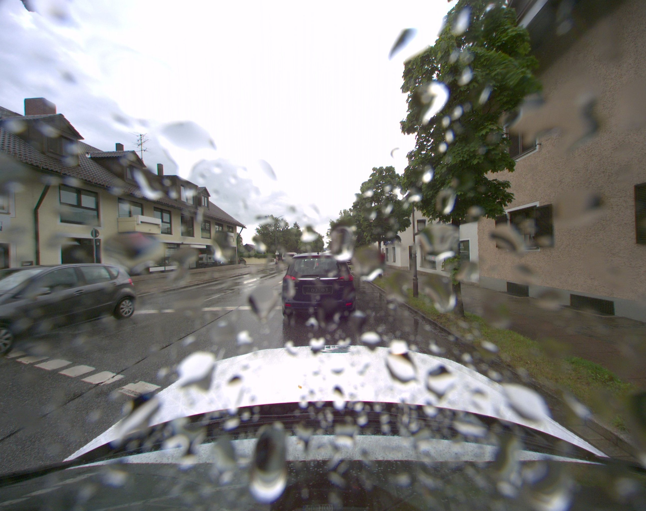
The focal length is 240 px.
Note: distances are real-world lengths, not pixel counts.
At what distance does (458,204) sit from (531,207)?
13.7 feet

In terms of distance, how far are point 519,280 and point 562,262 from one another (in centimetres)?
163

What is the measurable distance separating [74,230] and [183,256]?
997 cm

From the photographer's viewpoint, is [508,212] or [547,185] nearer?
[547,185]

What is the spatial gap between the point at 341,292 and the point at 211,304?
203 inches

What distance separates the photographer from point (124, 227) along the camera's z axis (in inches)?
657

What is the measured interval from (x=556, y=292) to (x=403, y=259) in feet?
53.9

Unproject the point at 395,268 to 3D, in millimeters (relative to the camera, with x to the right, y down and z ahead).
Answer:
(6990, 1494, 24681)

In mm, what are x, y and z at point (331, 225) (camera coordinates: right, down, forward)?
(898, -6732, 58026)

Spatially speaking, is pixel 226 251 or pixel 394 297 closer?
pixel 394 297

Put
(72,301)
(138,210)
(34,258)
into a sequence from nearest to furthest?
1. (72,301)
2. (34,258)
3. (138,210)

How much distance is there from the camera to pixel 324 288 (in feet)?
17.7

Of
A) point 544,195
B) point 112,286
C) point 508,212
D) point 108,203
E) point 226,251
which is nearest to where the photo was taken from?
point 112,286

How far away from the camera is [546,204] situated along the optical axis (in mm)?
6616

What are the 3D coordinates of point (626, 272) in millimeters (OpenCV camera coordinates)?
(6104, 377, 4942)

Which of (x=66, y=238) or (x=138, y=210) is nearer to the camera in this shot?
(x=66, y=238)

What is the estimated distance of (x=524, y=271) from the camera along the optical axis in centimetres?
766

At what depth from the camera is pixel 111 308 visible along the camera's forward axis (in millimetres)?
6205

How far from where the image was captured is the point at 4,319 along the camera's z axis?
14.2 ft

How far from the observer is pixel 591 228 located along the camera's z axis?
5.59 meters

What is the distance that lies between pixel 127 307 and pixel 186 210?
18.6 m

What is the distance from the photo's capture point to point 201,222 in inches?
1106

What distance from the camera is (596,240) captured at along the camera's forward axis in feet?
18.0
